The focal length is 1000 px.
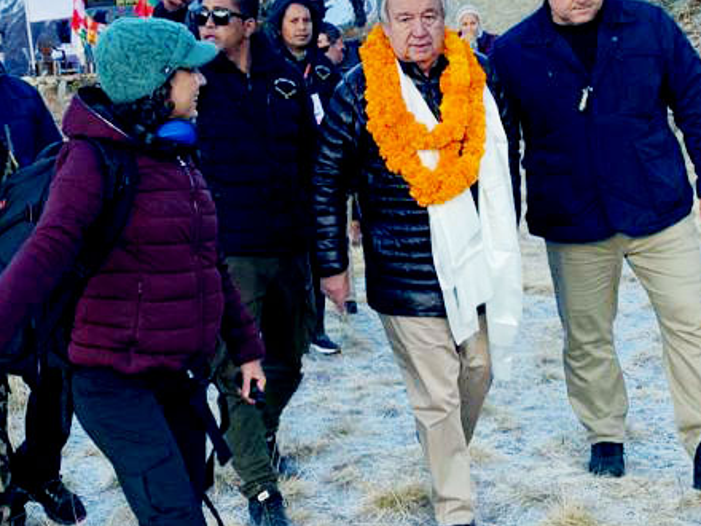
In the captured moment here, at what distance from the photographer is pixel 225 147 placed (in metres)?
4.10

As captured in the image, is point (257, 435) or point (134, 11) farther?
point (134, 11)

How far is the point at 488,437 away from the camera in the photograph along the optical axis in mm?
4883

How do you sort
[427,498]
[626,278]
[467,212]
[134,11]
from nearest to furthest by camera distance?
[467,212], [427,498], [626,278], [134,11]

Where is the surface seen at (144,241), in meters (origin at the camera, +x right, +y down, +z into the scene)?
(-0.53, -0.06, 2.56)

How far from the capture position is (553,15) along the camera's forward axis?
3.95m

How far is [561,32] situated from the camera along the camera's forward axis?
156 inches

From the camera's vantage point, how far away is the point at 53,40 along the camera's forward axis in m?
39.2

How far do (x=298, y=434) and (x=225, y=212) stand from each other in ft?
4.75

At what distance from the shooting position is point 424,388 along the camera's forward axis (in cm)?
366

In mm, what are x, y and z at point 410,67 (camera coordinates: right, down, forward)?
(215, -707, 3595)

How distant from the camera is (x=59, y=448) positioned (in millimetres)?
4076

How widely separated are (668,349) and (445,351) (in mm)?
1014

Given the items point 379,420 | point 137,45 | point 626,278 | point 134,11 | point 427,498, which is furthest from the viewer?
point 134,11

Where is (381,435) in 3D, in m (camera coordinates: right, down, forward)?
(0.14, 0.81, 4.99)

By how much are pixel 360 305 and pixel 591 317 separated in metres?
3.59

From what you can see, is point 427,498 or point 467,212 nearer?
point 467,212

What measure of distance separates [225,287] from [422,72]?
1224 millimetres

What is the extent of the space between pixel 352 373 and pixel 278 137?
88.1 inches

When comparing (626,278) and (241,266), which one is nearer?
(241,266)

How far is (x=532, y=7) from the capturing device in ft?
71.9

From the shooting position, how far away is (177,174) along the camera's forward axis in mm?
2651

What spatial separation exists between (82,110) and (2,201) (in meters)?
0.72
